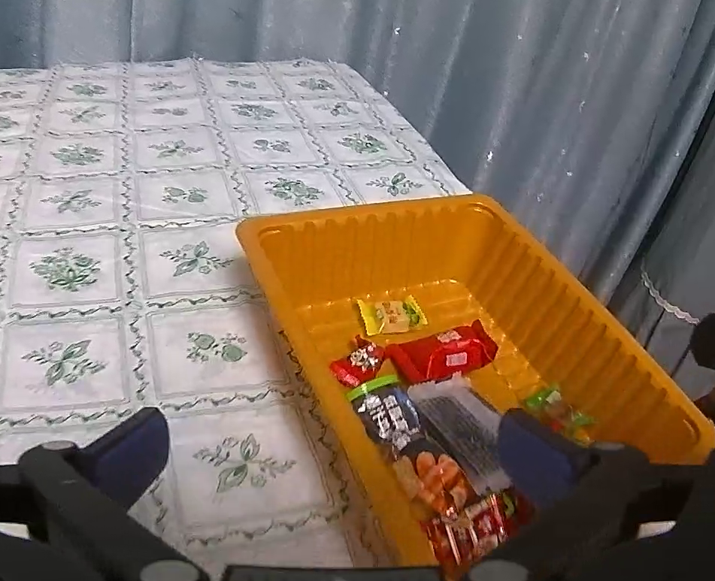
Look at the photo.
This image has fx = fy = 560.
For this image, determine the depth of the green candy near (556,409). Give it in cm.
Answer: 35.5 centimeters
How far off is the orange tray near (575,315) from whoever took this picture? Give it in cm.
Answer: 37.6 centimeters
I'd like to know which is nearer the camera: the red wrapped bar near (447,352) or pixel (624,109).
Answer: The red wrapped bar near (447,352)
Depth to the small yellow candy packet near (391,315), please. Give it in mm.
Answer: 402 millimeters
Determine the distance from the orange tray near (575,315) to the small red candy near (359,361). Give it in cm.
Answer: 15.6 centimeters
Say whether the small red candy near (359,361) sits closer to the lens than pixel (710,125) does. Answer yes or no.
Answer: Yes
